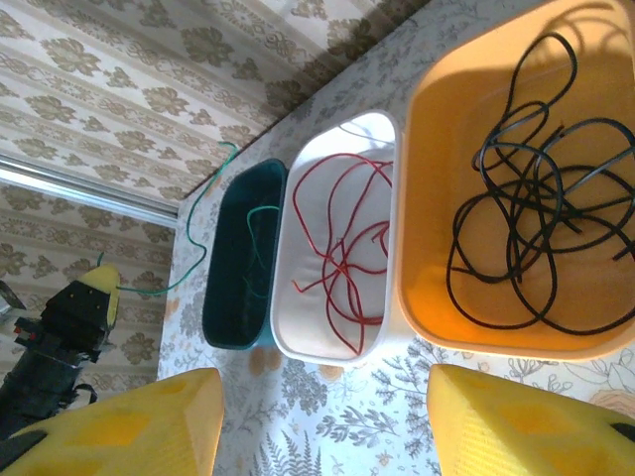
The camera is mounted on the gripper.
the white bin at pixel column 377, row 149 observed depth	43.7 cm
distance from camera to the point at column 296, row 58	54.6 cm
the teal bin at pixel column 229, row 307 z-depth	55.5 cm
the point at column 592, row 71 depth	28.8 cm
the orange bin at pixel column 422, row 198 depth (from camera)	33.3 cm
